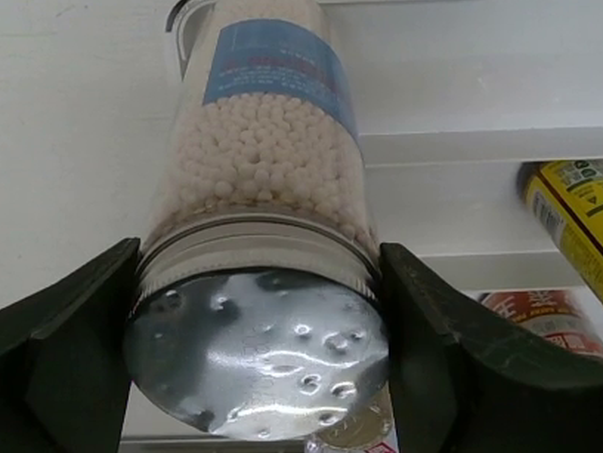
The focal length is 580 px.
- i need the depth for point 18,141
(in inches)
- 12.0 inches
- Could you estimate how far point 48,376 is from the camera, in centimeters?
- 8.9 centimeters
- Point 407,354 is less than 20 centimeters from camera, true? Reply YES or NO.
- YES
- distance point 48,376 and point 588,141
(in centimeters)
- 28.2 centimeters
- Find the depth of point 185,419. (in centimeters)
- 12.6 centimeters
